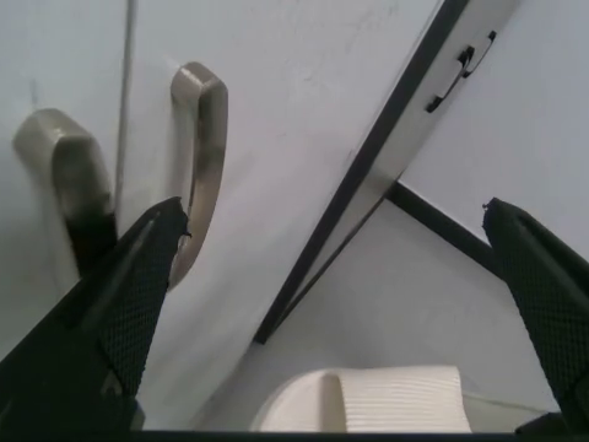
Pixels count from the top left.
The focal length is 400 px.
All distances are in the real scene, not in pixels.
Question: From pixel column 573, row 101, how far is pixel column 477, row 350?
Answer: About 64.1 centimeters apart.

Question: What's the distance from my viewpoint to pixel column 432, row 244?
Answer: The depth is 123.8 centimeters.

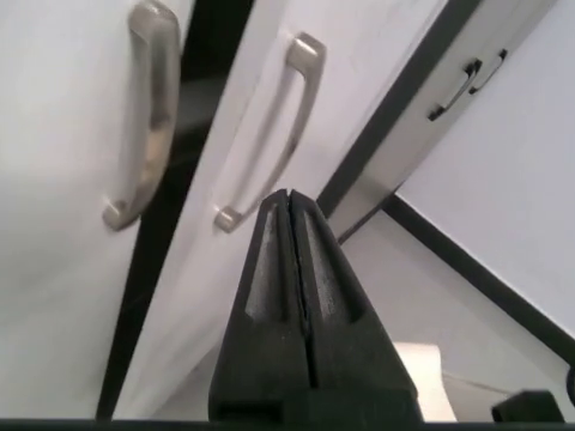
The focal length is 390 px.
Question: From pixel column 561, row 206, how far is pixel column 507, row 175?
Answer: About 14.1 centimeters apart.

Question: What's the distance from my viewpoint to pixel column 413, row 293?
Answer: The depth is 111.6 centimeters.

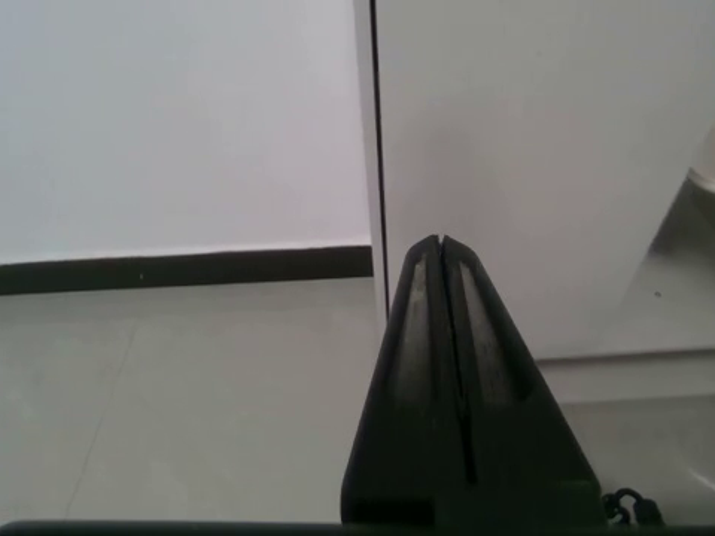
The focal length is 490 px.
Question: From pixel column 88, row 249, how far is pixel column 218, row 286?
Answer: About 16.6 centimeters apart.

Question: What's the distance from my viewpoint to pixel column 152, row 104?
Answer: The depth is 51.9 centimeters.

